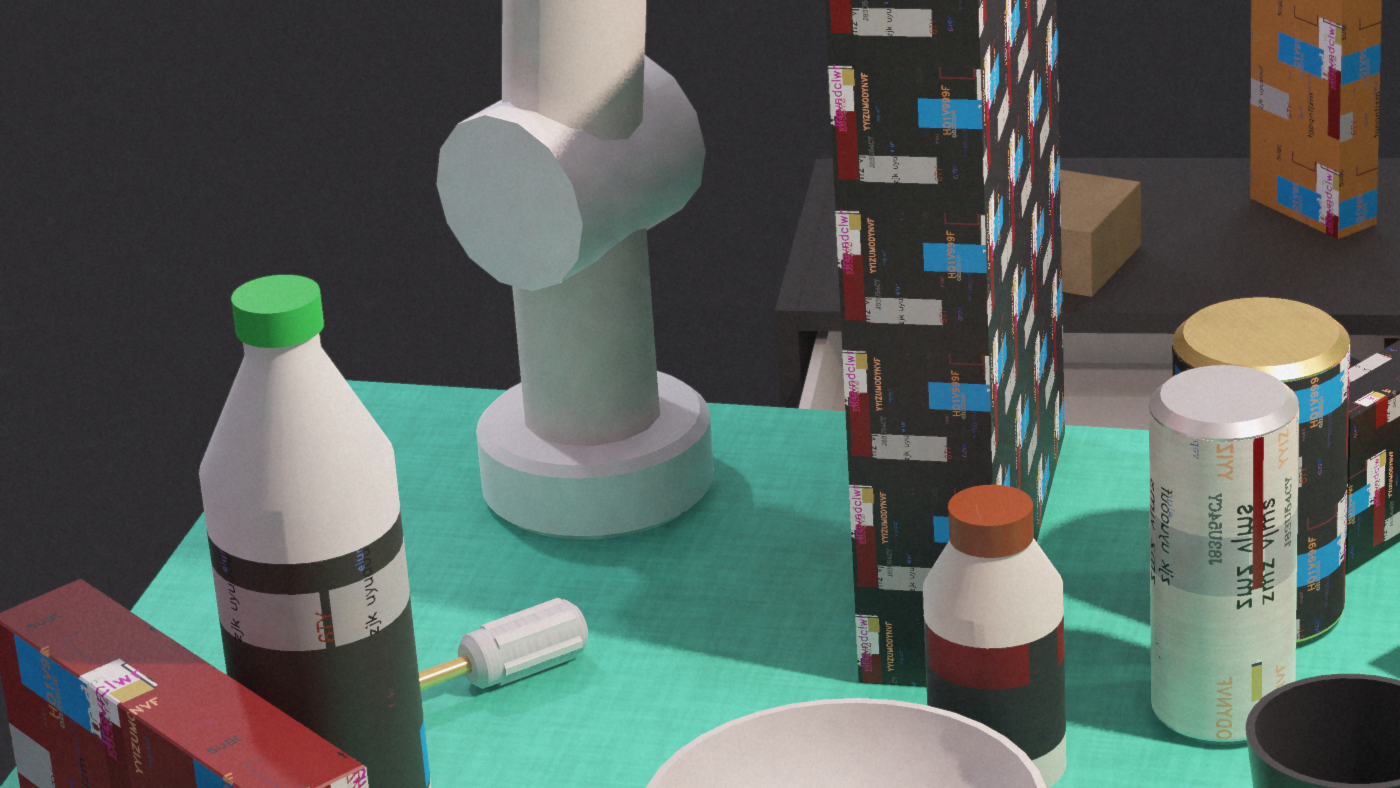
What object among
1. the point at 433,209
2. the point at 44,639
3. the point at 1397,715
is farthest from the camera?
the point at 433,209

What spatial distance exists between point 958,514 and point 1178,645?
0.104 meters

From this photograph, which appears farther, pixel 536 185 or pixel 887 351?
pixel 536 185

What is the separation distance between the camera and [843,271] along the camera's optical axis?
135.8cm

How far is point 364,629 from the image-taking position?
1307 mm

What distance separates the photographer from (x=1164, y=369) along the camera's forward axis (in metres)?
2.758

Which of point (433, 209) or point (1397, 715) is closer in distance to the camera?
point (1397, 715)

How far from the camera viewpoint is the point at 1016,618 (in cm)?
132.8

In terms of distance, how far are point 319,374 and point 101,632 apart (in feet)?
0.435

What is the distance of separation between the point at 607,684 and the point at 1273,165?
1.414m

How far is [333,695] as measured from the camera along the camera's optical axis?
1313mm

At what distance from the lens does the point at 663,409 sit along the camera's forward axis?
1.575 metres

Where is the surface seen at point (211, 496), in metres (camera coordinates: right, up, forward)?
(-0.168, -0.035, 1.292)

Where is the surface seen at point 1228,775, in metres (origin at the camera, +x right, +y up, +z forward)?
(0.192, -0.139, 1.367)

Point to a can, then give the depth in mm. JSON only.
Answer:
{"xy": [1221, 547], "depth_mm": 1342}

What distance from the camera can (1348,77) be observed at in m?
2.668

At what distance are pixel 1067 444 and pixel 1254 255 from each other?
1.142 meters

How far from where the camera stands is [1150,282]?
8.789ft
